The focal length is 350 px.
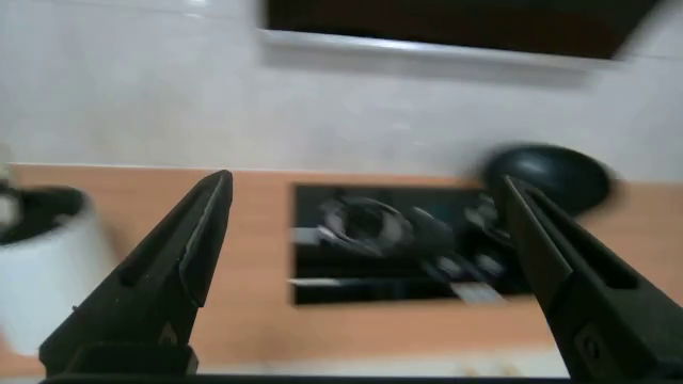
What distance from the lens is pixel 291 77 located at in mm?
799

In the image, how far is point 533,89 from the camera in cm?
88.6

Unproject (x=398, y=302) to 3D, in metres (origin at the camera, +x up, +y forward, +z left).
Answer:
(-0.188, 0.600, -0.101)

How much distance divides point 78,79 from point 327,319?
73.5 centimetres

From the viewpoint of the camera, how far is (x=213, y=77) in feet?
2.552

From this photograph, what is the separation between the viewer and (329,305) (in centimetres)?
57.1

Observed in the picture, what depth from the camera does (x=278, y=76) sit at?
0.795m

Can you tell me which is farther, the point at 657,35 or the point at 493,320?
the point at 657,35

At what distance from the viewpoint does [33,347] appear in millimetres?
480

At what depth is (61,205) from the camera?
0.496m

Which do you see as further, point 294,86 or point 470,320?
point 294,86

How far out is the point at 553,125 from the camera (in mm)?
961

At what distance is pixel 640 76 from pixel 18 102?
1.509 metres

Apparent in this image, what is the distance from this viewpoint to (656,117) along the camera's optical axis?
988 millimetres

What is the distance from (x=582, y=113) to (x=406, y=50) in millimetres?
583

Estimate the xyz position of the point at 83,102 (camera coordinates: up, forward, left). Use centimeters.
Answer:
(20.5, 77.6, 57.8)

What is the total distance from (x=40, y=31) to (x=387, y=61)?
72.1 cm

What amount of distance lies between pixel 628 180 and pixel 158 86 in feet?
4.409

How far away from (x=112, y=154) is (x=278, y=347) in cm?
67.4

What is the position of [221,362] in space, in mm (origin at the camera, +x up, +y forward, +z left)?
(-232, 475, 163)

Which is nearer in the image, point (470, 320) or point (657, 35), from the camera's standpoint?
point (470, 320)
